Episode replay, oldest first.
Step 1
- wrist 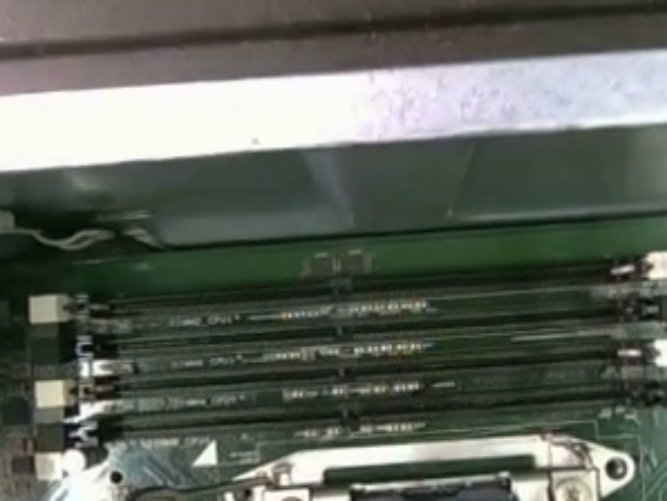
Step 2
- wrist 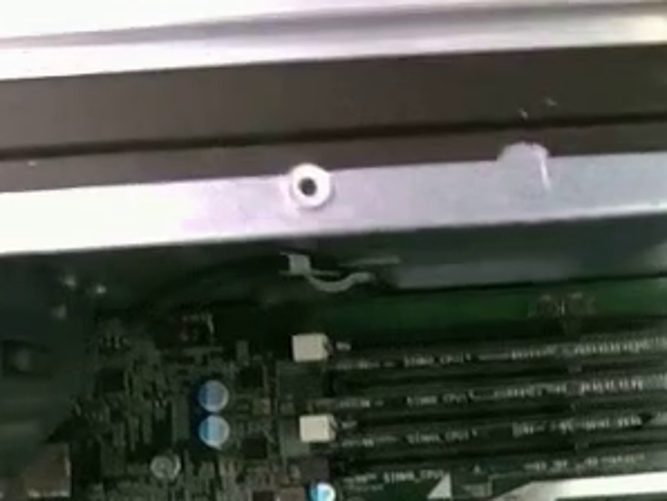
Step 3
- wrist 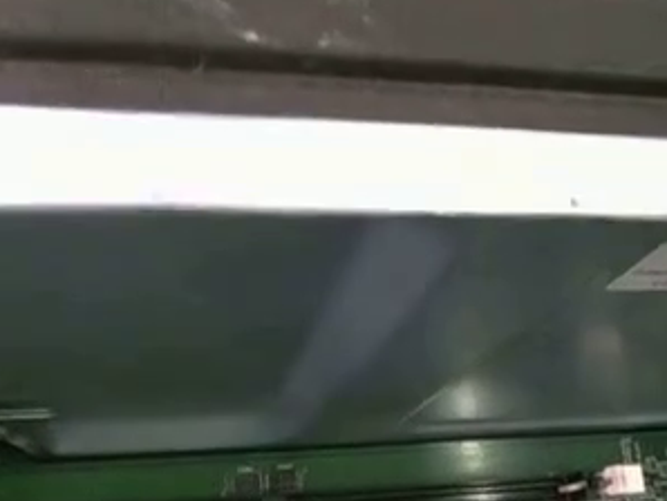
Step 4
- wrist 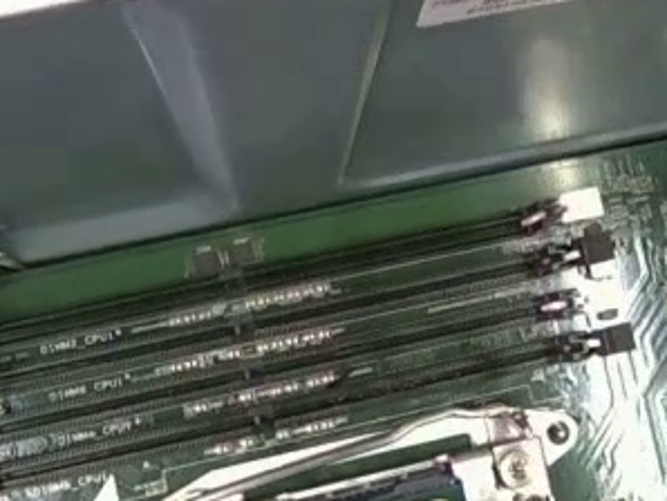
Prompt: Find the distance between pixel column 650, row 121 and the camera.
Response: Its depth is about 202 millimetres.

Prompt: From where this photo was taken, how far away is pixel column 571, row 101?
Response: It's 164 millimetres away.

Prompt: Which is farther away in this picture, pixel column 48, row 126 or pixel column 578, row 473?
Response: Pixel column 578, row 473, it's more distant.

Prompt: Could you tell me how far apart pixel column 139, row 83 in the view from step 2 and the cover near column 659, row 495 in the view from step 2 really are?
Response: Approximately 190 millimetres.

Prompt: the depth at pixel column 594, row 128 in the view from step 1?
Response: The camera is 79 millimetres from pixel column 594, row 128 in the view from step 1.

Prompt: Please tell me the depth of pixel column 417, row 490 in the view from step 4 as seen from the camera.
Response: Somewhere near 195 millimetres.

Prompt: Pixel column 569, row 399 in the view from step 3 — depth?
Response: It's about 182 millimetres away.

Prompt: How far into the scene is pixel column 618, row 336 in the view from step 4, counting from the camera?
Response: Around 193 millimetres.

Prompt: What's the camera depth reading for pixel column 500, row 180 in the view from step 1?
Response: About 167 millimetres.

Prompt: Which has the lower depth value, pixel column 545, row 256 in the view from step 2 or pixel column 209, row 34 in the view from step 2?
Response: pixel column 545, row 256 in the view from step 2

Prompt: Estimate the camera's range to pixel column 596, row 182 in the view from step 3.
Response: Approximately 62 millimetres.

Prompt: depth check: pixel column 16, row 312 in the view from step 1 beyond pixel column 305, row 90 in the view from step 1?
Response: Yep

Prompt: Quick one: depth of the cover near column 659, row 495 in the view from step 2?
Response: Depth: 228 millimetres.

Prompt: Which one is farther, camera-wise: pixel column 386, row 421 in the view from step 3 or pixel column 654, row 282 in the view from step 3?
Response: It would be pixel column 386, row 421 in the view from step 3.

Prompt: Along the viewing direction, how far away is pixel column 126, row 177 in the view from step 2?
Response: 95 millimetres from the camera.

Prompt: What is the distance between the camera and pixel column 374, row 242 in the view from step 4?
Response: 205 millimetres or so.

